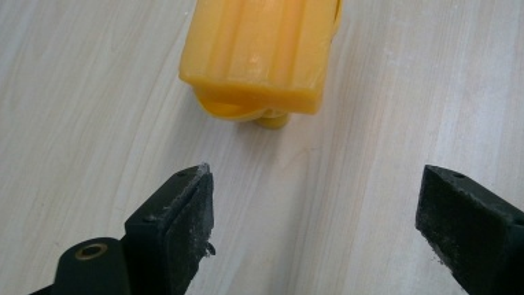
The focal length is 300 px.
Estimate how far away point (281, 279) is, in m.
0.199
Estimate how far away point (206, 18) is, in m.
0.146
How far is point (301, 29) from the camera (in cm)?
14.2
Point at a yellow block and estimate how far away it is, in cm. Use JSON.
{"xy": [262, 51], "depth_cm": 14.1}
